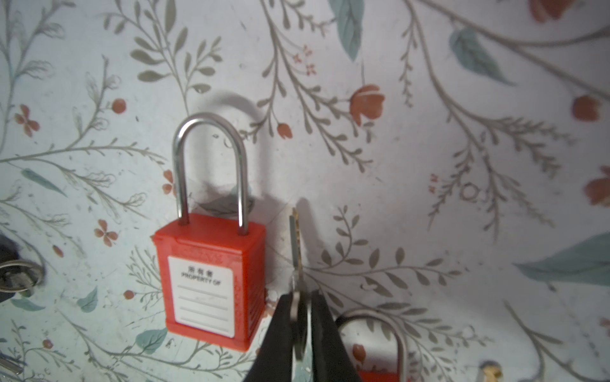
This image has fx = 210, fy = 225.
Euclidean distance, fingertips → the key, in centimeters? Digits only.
2.7
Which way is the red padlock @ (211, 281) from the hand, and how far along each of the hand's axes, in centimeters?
left: 3.4, then up: 2.0, then back: 0.4
